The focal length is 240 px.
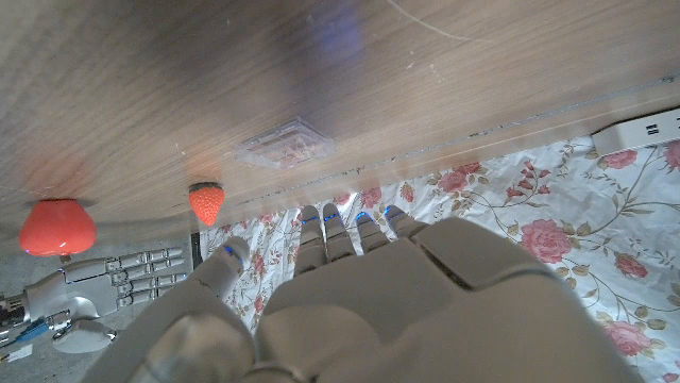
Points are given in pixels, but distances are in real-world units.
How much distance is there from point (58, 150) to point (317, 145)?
19.0 cm

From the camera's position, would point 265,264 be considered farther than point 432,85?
Yes

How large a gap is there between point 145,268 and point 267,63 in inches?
19.07

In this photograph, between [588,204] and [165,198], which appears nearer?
[165,198]

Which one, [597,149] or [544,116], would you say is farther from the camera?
[597,149]

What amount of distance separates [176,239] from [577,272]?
4.059ft

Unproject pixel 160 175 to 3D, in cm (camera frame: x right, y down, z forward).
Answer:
(-18.4, -2.2, 25.2)

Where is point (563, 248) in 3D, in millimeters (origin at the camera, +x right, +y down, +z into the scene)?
(439, 90, 456)

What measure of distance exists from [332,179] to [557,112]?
12.62 inches

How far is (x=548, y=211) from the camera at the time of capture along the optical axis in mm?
480

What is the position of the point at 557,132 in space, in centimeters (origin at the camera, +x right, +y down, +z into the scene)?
(38.4, -10.2, 41.0)

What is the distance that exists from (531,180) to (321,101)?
1.801 feet

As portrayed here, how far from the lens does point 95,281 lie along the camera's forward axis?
0.382 metres

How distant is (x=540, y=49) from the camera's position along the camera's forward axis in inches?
6.20

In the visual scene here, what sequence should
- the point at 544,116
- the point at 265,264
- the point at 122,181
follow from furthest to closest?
the point at 265,264 → the point at 544,116 → the point at 122,181

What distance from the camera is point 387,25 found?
0.374ft

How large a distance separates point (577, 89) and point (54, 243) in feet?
1.813

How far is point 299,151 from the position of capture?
23.7 centimetres

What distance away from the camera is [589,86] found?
236 mm

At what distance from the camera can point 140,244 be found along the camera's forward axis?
2.899 feet

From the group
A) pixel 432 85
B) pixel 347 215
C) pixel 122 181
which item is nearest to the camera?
pixel 432 85

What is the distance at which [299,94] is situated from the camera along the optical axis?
0.156m

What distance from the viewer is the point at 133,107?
14.0 cm
